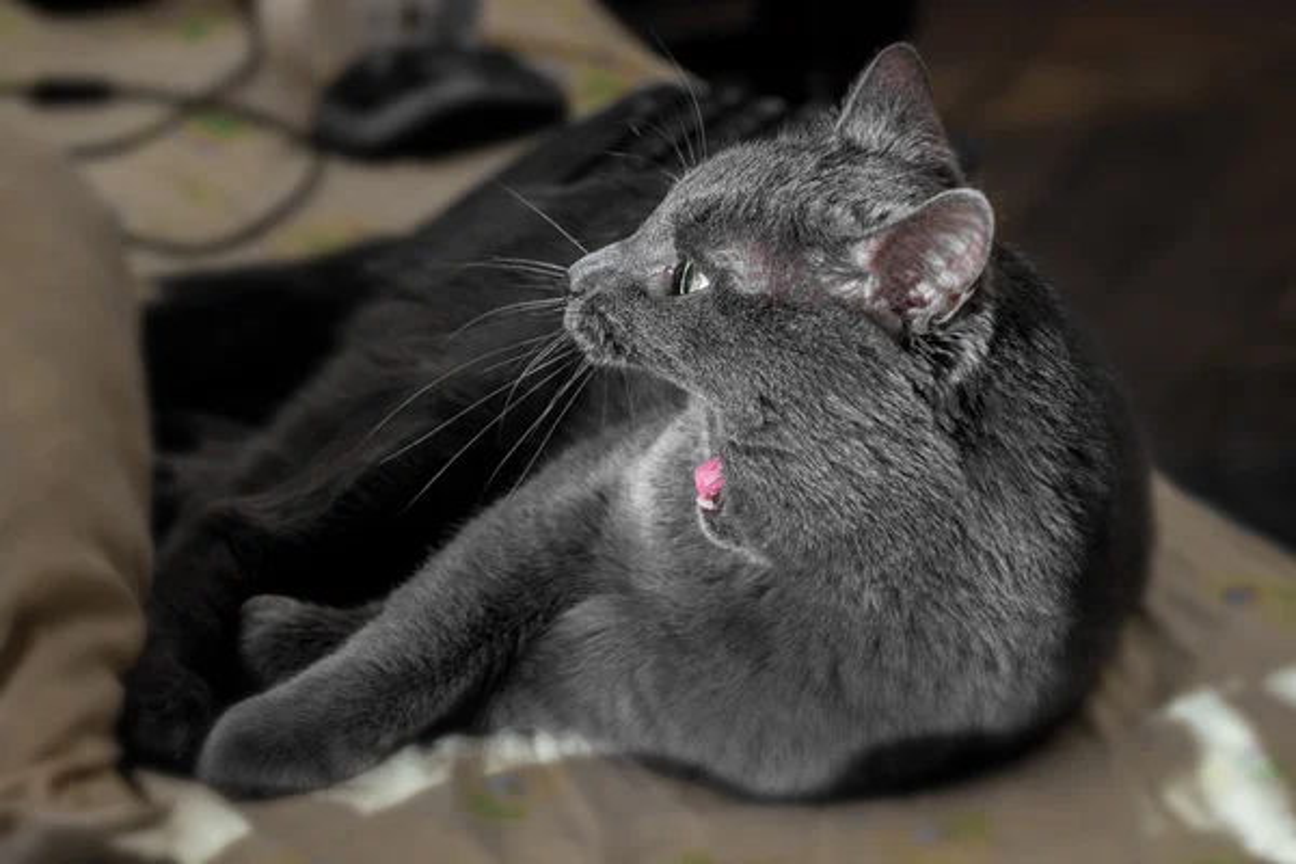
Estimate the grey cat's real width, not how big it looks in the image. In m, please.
0.168 meters

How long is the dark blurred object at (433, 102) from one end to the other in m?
0.106 meters

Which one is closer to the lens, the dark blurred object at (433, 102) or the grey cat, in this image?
the grey cat

